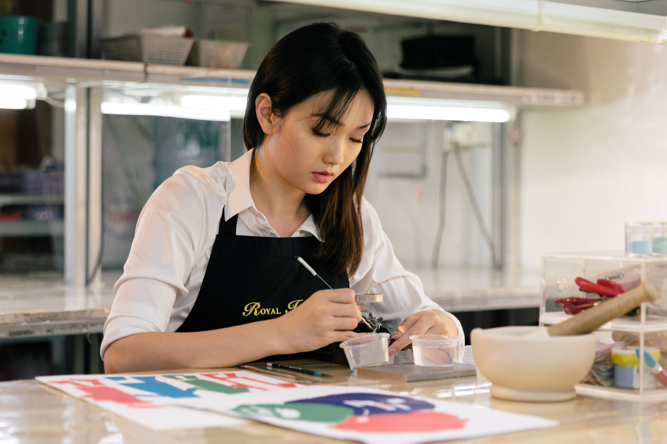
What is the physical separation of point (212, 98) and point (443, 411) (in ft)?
7.85

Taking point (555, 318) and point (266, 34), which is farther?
point (266, 34)

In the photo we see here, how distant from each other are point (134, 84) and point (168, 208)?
166cm

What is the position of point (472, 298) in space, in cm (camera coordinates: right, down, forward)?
(55, 31, 320)

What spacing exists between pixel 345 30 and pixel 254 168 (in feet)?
1.19

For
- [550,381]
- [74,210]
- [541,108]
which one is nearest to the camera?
[550,381]

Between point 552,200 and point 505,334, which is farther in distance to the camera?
point 552,200

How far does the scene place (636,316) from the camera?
3.59ft

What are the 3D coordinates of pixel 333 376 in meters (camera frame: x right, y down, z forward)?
(0.00, 0.24, 1.26)

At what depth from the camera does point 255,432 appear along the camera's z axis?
0.88 meters

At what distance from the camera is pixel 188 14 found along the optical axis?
151 inches

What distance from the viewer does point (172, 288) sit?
60.2 inches

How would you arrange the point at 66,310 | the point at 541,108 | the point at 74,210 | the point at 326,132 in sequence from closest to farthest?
the point at 326,132 → the point at 66,310 → the point at 74,210 → the point at 541,108

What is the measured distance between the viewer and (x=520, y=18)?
1.57 metres

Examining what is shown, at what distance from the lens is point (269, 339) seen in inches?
52.8

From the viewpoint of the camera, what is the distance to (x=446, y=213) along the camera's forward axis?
4.29 metres

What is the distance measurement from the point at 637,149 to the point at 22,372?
2.83 m

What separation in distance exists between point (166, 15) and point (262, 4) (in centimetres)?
50

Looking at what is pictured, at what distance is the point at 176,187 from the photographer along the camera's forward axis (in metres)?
1.64

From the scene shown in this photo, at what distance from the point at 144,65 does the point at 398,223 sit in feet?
5.87

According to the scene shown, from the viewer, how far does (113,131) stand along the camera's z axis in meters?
3.31

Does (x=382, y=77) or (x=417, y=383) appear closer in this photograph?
(x=417, y=383)

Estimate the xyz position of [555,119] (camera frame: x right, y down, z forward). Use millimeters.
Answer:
(1138, -524, 4117)
